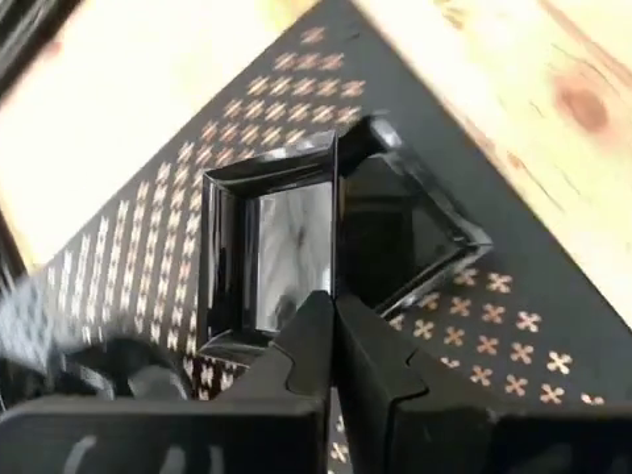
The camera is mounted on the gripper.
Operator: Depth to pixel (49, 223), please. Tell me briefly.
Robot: Pixel (49, 223) has a depth from the camera of 43.9 cm.
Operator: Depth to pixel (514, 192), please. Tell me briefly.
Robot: Pixel (514, 192) has a depth from the camera of 15.5 cm.
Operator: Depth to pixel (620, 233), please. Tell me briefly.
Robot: Pixel (620, 233) has a depth from the camera of 26.1 cm.
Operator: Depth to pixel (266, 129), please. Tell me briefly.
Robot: Pixel (266, 129) has a depth from the camera of 19.4 cm.
